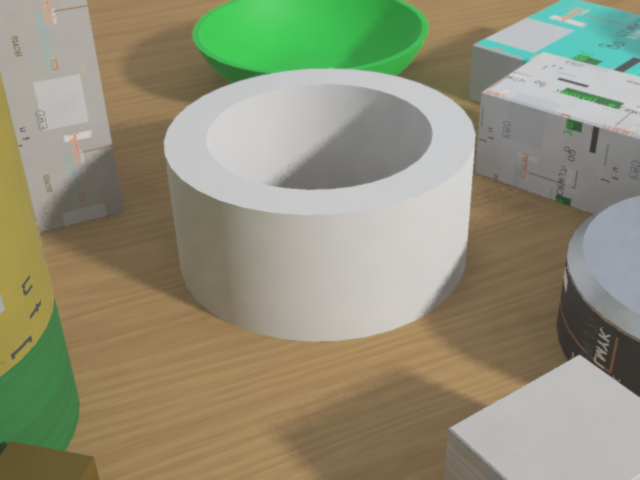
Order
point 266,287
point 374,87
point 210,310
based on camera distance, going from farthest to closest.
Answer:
point 374,87
point 210,310
point 266,287

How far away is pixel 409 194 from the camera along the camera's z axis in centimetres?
27.1

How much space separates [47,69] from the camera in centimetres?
31.5

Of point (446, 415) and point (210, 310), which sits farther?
point (210, 310)

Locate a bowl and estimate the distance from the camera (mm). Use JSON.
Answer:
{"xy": [309, 36], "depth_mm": 480}

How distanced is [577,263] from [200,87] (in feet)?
0.804

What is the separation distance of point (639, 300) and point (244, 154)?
15.5 centimetres

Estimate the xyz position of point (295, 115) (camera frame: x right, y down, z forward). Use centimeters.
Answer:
(-0.9, -4.7, 34.3)

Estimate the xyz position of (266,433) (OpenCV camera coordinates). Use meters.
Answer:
(-0.015, 0.055, 0.258)

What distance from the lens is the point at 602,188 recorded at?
33.8cm

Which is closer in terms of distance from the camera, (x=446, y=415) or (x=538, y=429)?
(x=538, y=429)

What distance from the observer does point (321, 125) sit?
1.138ft

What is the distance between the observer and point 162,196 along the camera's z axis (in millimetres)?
367

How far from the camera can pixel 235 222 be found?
273mm

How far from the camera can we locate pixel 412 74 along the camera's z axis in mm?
458

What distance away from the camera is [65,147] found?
1.091 feet

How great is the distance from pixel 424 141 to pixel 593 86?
82mm

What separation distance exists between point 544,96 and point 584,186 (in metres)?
0.038
